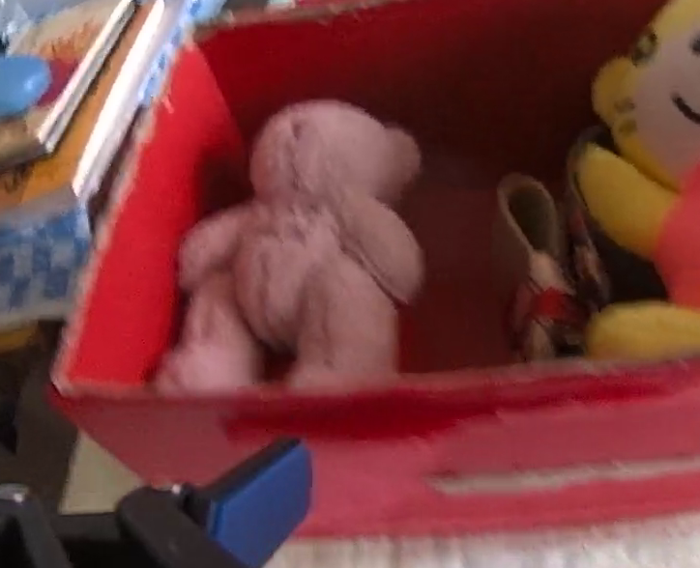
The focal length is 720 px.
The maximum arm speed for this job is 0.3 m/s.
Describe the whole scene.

A red box holds a pink stuffed animal, a yellow plush toy with a smiling face, and a patterned item between them. Books or papers are stacked to the left of the box, with a blue object on top. Part of a black gripper with a blue pad shows at the lower left.

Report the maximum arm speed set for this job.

0.3 m/s

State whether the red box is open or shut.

The red box is open at the top.

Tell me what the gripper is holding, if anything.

The gripper doesn't appear to be holding anything.

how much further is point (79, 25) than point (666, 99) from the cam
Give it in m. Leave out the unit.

0.379

